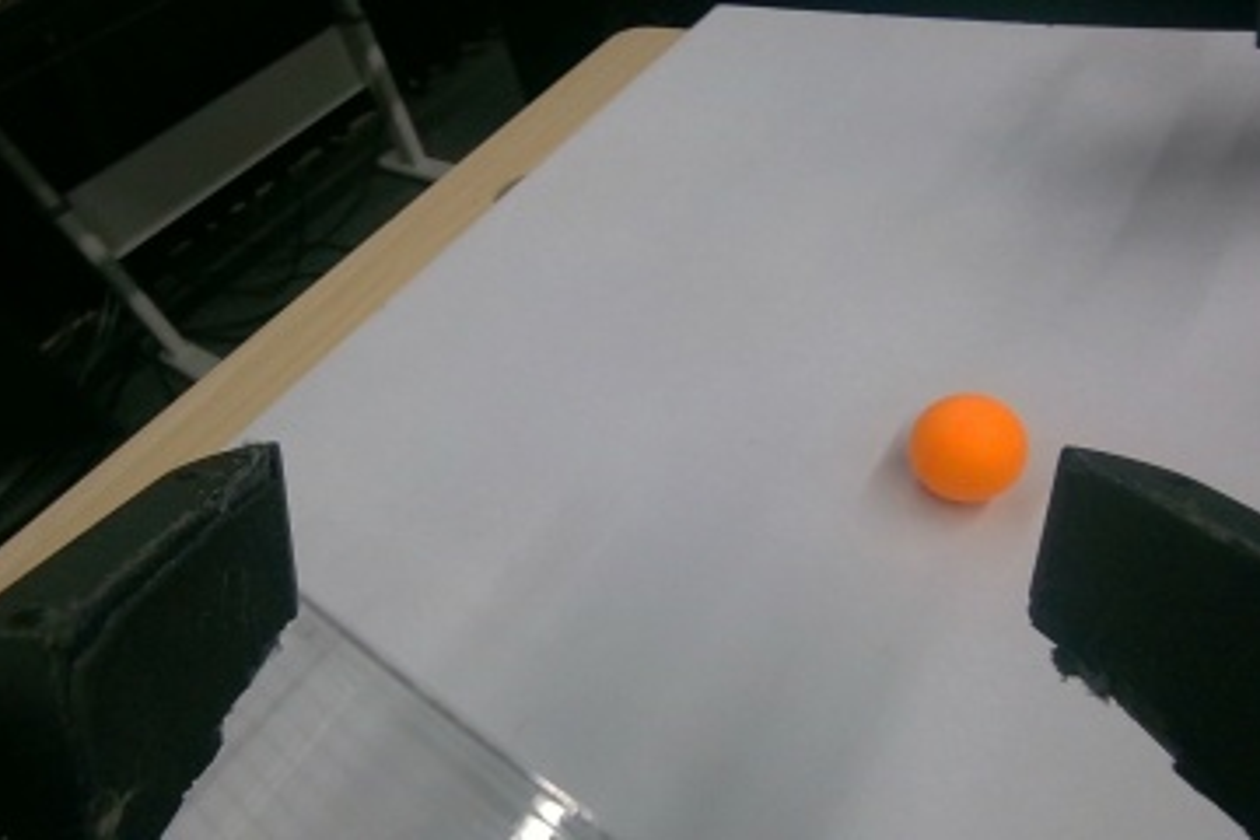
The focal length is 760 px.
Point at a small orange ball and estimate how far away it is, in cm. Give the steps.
Position in the image: (967, 439)
Edges: (928, 487), (1007, 408)
Size in the image = sqrt((1007 - 928)**2 + (487 - 408)**2) = 112 px
True size ~ 3.9 cm
Depth = focal length * true size / size in the image = 760 * 3.9 / 112 = 26.5 cm
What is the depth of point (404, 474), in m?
0.366
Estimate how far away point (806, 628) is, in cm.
27.4
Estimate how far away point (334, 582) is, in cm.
33.3
